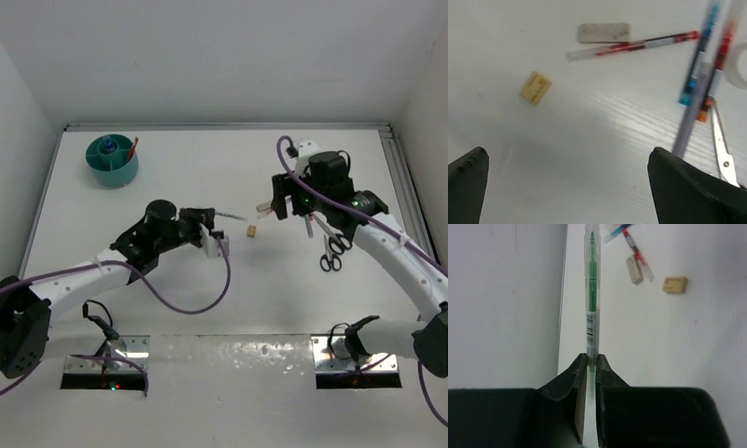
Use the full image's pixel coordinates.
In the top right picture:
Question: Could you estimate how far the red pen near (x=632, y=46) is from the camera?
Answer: 34.4 cm

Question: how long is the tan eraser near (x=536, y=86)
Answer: 3.4 cm

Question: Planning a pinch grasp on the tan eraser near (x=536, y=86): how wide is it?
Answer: 2.4 cm

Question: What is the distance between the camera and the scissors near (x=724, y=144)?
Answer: 33.6 cm

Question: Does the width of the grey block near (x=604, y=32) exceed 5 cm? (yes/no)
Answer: no

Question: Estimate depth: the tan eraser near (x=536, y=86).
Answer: 34.5 cm

